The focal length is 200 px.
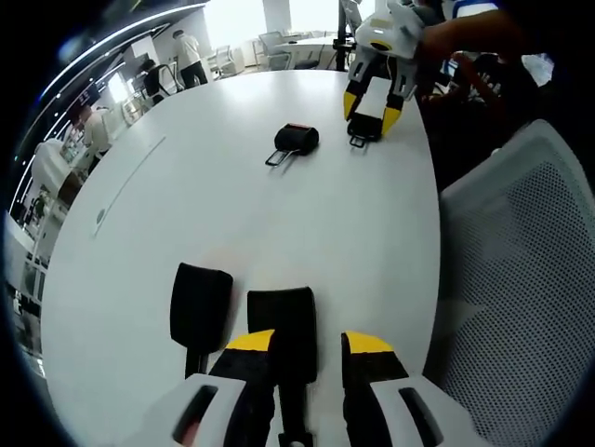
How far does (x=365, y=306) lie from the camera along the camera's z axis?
0.156 m

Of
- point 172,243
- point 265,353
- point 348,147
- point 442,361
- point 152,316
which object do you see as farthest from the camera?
point 348,147

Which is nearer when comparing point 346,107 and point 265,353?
point 265,353

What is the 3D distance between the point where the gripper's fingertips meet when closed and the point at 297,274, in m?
0.064

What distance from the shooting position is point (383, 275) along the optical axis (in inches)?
6.61

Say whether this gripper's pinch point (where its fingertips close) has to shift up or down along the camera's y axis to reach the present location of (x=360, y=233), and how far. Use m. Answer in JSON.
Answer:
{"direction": "up", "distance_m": 0.062}

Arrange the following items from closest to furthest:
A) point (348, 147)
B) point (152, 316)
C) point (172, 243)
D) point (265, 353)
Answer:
point (265, 353)
point (152, 316)
point (172, 243)
point (348, 147)

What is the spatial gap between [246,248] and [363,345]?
0.141 meters

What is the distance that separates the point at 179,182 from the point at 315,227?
217mm

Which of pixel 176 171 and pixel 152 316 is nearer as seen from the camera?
pixel 152 316

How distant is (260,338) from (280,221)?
12.8 centimetres

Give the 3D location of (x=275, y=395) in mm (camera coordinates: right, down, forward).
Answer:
(-26, 130, 123)

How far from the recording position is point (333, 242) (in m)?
0.186

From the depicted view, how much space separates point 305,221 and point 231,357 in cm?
14.7

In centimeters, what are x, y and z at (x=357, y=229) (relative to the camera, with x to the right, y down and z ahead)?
(5.0, -0.8, 19.1)

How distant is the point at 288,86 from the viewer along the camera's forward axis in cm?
38.6

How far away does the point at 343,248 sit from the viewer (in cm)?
18.2

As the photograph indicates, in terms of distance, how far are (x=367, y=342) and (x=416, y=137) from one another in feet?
1.052

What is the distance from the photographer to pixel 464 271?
6.10 inches

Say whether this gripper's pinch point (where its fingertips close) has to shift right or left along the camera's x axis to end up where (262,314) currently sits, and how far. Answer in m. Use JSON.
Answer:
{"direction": "left", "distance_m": 0.036}

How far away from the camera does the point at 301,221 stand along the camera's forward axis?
0.198m

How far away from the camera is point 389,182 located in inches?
8.55

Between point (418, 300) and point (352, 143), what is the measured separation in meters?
0.214

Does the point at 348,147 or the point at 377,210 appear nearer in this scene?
the point at 377,210

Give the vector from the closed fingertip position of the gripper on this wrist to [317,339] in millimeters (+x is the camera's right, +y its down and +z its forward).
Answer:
(5, 25, 31)

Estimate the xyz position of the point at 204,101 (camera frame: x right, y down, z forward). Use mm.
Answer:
(-291, -389, 409)

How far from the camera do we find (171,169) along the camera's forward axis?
0.264m
